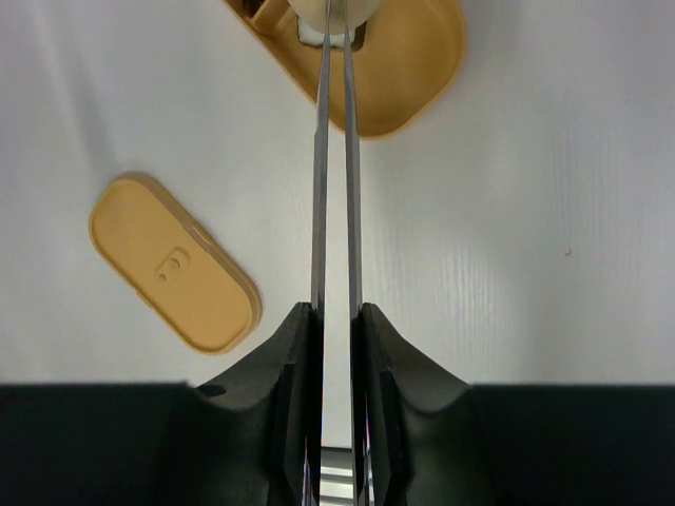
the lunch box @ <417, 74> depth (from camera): 28.4 cm.
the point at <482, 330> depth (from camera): 33.3 cm.
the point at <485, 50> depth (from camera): 27.2 cm.
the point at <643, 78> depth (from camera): 25.6 cm.
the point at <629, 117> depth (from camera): 26.4 cm.
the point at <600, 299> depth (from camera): 30.2 cm.
